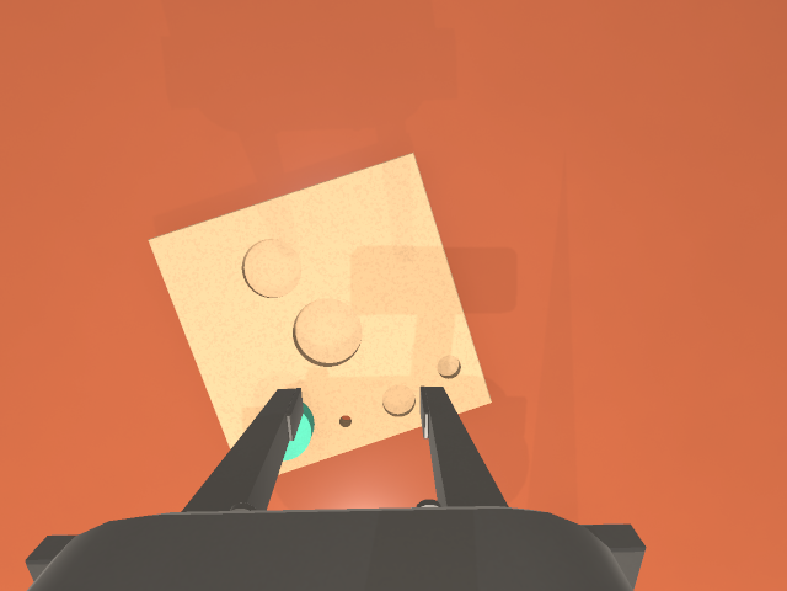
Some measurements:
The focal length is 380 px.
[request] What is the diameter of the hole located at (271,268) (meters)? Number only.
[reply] 0.03
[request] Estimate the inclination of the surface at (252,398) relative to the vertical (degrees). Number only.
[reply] 90
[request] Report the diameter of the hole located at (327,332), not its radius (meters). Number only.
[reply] 0.03
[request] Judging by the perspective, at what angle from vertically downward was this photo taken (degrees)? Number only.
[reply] 6
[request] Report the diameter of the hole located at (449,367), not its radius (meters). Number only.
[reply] 0.01
